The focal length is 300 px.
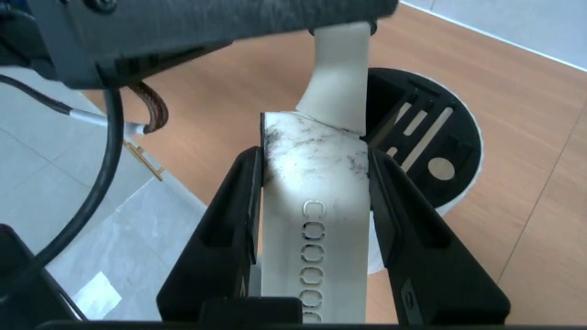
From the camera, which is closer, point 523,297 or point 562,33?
point 523,297

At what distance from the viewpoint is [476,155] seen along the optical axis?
0.23m

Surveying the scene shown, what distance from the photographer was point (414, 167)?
0.752 feet

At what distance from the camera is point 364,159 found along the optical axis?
0.12 metres

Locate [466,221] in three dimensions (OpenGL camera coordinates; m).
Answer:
(0.241, -0.082, -0.414)

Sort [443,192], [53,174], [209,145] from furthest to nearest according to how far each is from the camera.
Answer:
[53,174]
[209,145]
[443,192]

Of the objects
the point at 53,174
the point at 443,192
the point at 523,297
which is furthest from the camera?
the point at 53,174

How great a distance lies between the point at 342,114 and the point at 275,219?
0.162 feet

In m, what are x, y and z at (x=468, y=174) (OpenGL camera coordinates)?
(0.132, -0.010, -0.224)

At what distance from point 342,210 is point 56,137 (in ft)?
3.80

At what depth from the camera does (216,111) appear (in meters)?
0.54

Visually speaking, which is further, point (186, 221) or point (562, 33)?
point (186, 221)

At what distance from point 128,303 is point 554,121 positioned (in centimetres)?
139.9

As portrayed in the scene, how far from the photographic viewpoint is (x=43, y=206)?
106.9cm

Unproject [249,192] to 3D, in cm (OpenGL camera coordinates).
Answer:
(-1.4, -1.0, -9.9)

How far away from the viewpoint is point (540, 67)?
0.56 meters

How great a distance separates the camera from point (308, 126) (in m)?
0.12

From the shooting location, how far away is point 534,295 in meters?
0.36

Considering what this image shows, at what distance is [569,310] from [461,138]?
0.30 m

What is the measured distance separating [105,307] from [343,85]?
4.576 ft

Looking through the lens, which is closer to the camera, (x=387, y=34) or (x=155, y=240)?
(x=387, y=34)

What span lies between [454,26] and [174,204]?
1.24m

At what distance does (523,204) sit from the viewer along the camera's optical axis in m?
0.42
